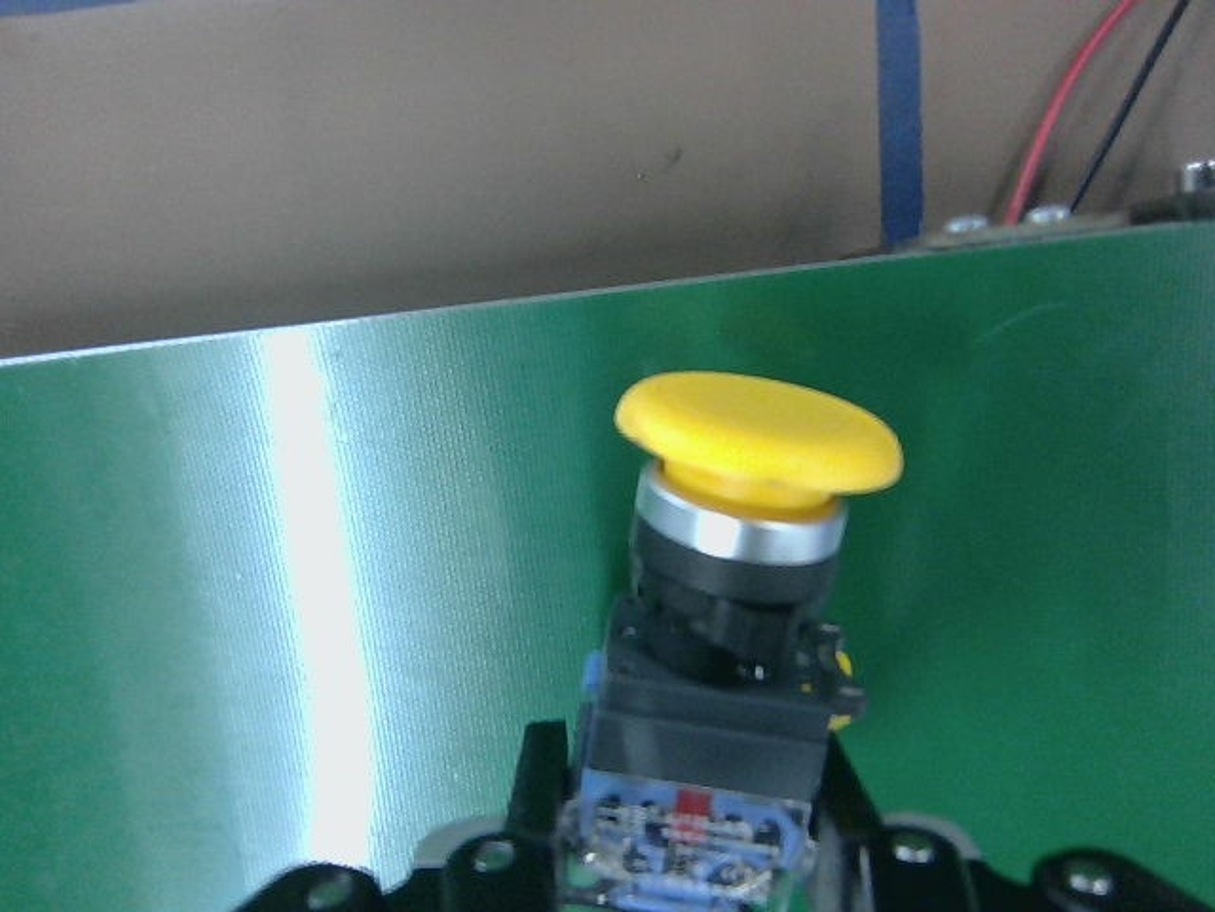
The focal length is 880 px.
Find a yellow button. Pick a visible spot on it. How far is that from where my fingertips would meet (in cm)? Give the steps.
Where the fingertips would meet: at (676, 774), depth ~ 16.0 cm
Yellow button: at (756, 447), depth ~ 12.9 cm
Ahead = object depth - fingertip depth = 12.9 - 16.0 = -3.1 cm
Right of the fingertips ~ 0.9 cm
Down from the fingertips ~ -5.9 cm
Distance = sqrt(ahead**2 + right**2 + down**2) = sqrt((-3.1)**2 + 0.9**2 + (-5.9)**2) = 6.7 cm
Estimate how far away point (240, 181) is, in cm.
23.1
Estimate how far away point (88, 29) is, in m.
0.227
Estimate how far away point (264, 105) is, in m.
0.228
